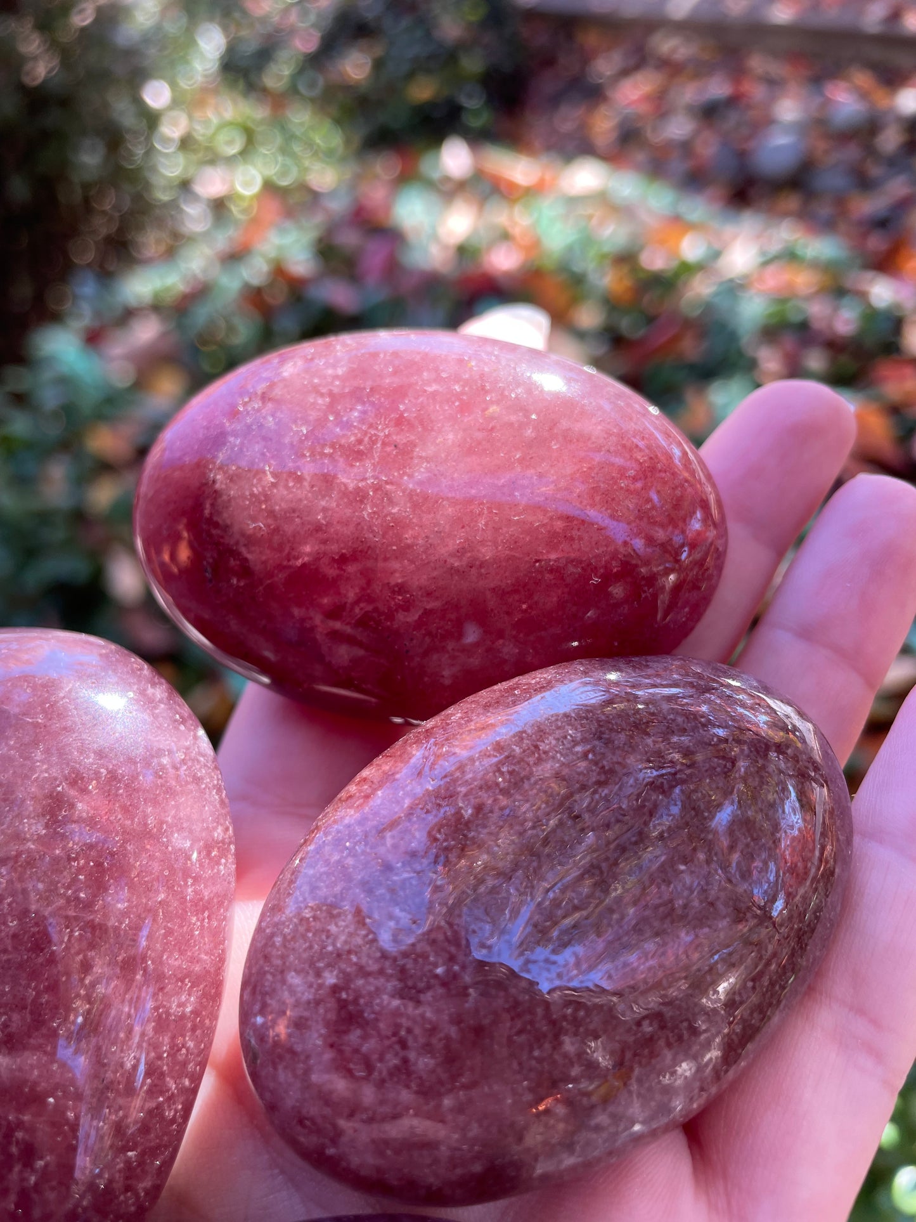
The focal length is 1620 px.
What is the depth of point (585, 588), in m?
0.18
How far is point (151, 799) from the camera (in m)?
0.17
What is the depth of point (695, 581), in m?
0.19
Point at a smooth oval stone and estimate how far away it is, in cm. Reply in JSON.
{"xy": [544, 926], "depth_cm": 16.0}
